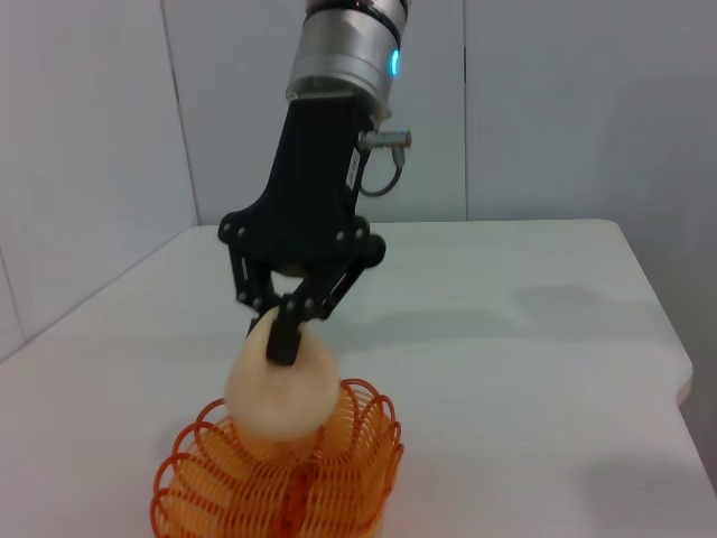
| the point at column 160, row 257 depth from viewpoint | 0.87 m |
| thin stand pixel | not in frame |
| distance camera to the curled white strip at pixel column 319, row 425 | curled white strip not found |
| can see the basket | yes |
